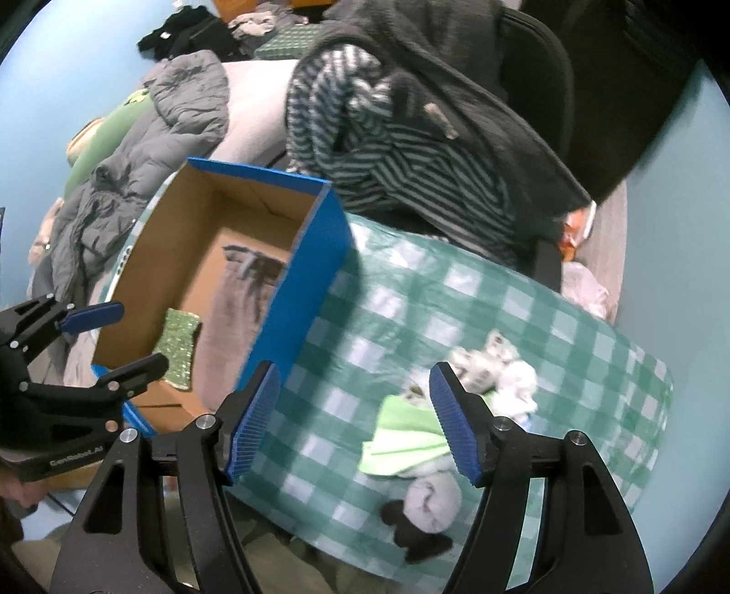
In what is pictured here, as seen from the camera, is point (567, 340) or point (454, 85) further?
point (454, 85)

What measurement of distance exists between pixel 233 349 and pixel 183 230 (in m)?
0.190

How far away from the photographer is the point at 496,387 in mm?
232

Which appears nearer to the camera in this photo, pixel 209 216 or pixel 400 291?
pixel 400 291

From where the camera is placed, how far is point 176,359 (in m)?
0.324

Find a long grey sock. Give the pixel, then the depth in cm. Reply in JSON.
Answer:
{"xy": [237, 311], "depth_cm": 29.1}

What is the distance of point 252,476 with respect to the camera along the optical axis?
27.9 cm

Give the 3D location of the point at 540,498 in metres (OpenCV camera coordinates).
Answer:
(0.220, 0.238, 0.210)

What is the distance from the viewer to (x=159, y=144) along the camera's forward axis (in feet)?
2.291

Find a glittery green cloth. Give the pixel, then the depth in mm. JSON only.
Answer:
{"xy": [178, 347], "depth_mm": 328}

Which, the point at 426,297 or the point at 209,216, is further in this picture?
the point at 209,216

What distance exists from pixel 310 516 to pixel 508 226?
536 mm

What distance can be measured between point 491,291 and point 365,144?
1.118 ft

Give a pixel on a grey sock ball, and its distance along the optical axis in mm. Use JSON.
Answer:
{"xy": [433, 498], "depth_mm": 209}

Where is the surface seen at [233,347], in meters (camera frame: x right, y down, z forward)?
(-0.134, 0.057, 0.291)

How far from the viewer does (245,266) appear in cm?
26.8

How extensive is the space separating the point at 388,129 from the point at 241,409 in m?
0.474

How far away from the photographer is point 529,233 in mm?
387

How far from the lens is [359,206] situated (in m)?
0.571

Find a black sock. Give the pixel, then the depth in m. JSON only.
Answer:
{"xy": [414, 535], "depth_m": 0.202}

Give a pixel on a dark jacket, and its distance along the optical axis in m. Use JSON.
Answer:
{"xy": [456, 92], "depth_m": 0.293}

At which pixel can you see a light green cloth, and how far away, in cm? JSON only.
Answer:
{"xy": [401, 439], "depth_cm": 25.7}

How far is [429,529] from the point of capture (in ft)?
0.635
